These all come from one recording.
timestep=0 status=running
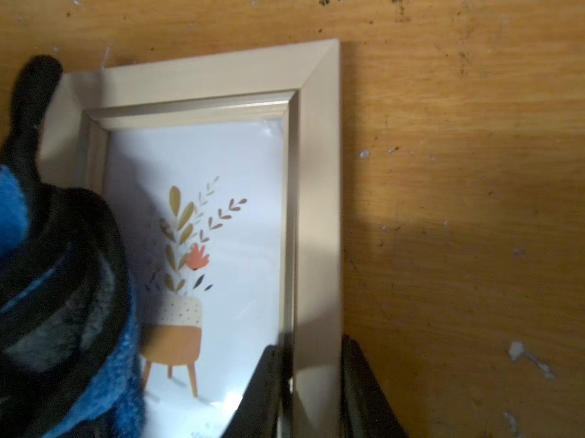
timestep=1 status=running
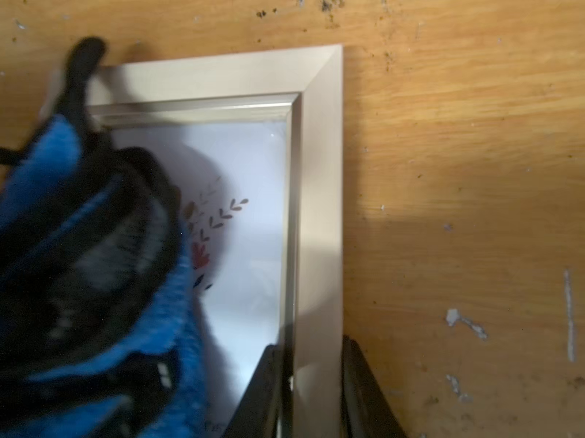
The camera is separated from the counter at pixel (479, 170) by 10.3 cm.
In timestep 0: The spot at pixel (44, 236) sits 8.1 cm from the camera.
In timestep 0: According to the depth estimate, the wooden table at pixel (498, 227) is 9.5 cm from the camera.
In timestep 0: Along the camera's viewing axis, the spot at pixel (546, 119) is 9.6 cm out.
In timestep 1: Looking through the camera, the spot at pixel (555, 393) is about 8.8 cm away.
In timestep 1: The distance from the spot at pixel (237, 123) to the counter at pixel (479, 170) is 10.7 cm.
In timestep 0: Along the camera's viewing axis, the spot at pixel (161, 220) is 11.9 cm out.
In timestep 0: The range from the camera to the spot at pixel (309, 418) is 8.0 cm.
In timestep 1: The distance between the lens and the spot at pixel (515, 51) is 10.7 cm.
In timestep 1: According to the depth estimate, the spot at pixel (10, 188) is 7.8 cm from the camera.
